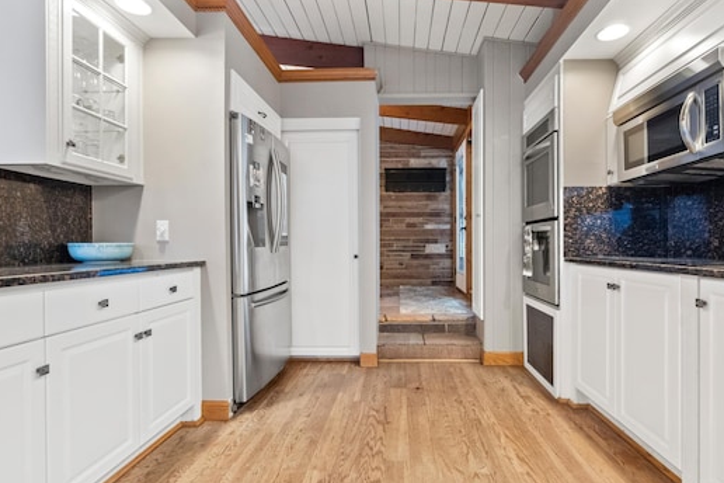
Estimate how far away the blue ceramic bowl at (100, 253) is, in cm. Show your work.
Edges: (67, 252), (133, 252)
Physical span: about 31.8 cm
Span in pixels = 133 - 67 = 66 px
Focal length: about 430 px
Distance = focal length * physical span / span in pixels = 430 * 31.8 / 66 = 207.2 cm
